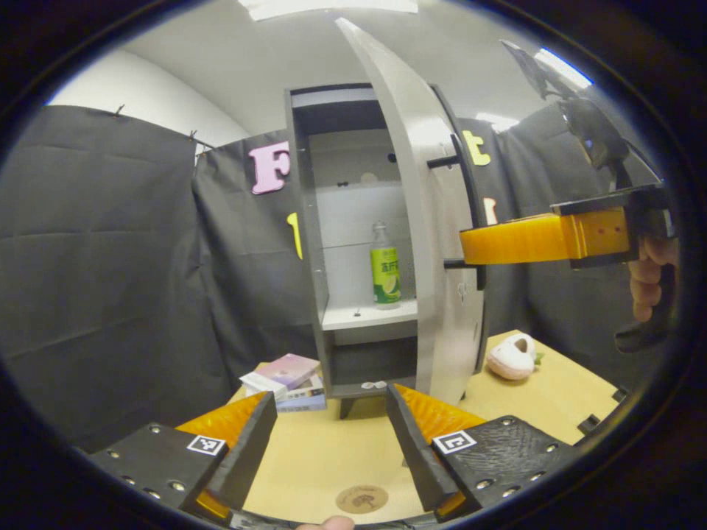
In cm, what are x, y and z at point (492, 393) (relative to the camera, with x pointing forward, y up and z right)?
(48.6, -40.1, 40.9)

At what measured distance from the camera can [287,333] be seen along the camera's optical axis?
1.089 m

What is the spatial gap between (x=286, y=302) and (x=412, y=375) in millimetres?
726

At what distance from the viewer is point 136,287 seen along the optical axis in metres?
0.638

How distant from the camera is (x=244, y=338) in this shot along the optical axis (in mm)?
1076

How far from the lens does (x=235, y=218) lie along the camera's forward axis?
1076 millimetres

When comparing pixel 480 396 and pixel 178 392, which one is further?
pixel 178 392

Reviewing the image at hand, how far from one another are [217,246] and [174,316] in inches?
18.15

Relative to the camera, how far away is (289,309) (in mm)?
1087

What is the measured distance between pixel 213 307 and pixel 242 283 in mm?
235

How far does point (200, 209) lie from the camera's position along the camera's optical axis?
105.1cm

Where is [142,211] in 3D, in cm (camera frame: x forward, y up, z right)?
(67.7, 27.1, -88.3)

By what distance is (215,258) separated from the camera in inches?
41.90

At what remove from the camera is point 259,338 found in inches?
42.57

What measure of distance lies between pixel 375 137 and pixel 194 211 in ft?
3.274

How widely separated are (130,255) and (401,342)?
1.101 meters

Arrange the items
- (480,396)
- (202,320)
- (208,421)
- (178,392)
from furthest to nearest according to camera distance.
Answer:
(202,320) > (178,392) > (480,396) > (208,421)

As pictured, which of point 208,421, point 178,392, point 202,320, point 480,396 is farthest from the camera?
point 202,320

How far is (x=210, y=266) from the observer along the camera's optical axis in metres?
1.061

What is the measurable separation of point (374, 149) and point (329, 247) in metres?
0.365

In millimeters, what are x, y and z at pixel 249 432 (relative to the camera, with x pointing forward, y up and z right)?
(75, -89, -45)

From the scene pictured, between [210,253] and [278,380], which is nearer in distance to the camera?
[278,380]
